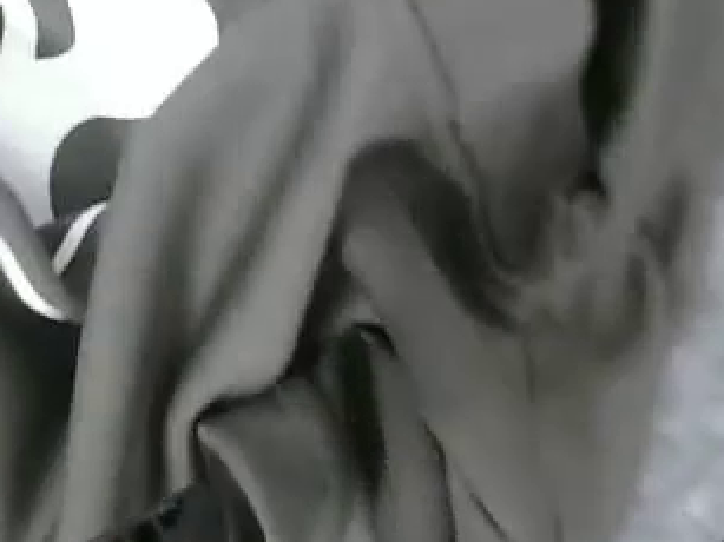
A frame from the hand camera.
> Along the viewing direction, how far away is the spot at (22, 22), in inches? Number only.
6.2
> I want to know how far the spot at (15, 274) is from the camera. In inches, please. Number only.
5.9
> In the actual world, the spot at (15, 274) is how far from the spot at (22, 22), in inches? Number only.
1.5
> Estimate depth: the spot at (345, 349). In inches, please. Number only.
6.3
